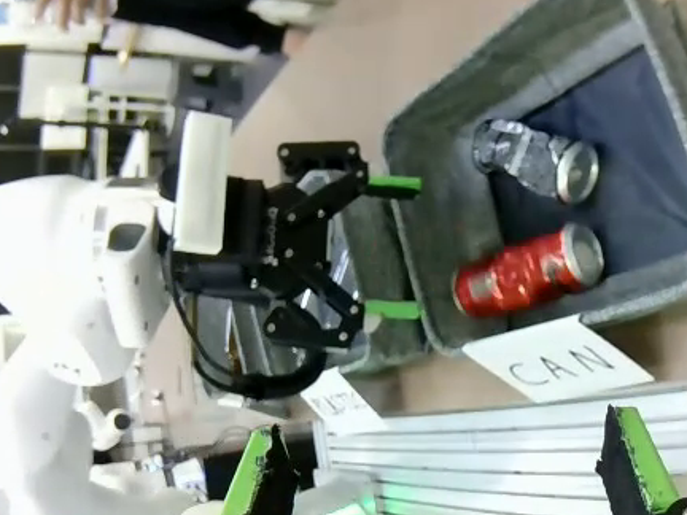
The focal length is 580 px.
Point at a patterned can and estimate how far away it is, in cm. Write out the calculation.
Pixel: (535, 272)
Edges: (517, 246), (539, 302)
Span in pixels = sqrt((539 - 517)^2 + (302 - 246)^2) = 60 px
Real span: about 5.0 cm
Distance = focal length * real span / span in pixels = 580 * 5.0 / 60 = 48.3 cm
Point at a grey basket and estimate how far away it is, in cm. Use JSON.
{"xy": [595, 18], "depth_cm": 39.0}
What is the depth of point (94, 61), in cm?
395.9
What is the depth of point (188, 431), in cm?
213.7
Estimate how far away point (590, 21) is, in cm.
39.2
